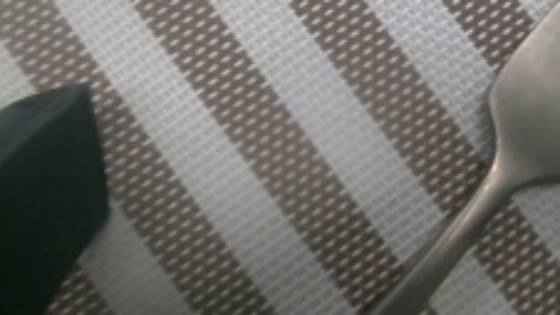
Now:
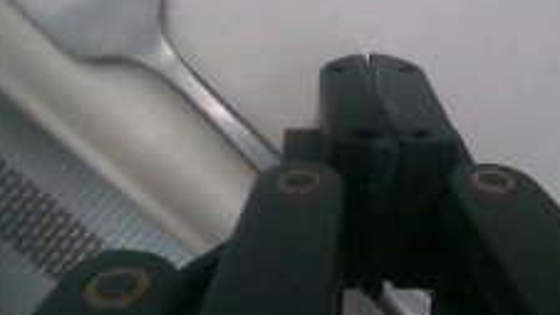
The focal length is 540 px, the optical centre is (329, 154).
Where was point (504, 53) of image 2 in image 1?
out of view
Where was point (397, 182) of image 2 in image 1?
moved
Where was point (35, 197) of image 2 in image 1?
out of view
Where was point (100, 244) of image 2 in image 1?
out of view
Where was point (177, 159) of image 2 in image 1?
out of view
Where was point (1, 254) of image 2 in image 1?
out of view
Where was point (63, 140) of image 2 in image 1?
out of view
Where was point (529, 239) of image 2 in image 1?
on the gripper
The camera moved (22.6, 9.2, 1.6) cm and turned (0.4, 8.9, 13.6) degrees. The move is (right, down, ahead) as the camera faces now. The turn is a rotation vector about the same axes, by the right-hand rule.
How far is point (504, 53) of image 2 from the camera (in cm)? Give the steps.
In image 1: out of view, so can't triangulate
Depth by eye ≈ 11.8 cm
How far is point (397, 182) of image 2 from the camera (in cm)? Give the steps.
In image 1: it moved, so can't triangulate
Depth by eye ≈ 8.4 cm
